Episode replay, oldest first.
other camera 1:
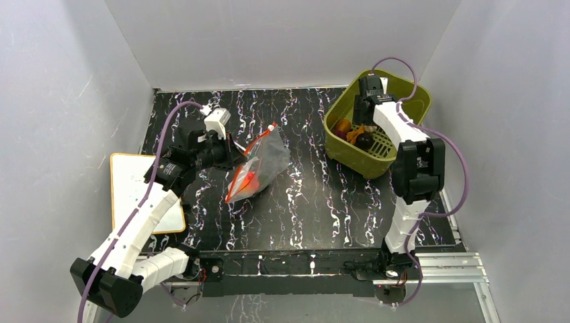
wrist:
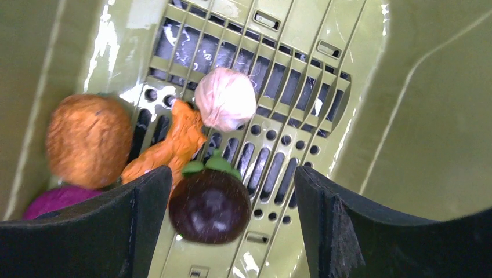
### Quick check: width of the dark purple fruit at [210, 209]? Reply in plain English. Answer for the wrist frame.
The dark purple fruit at [210, 209]: about 0.061 m.

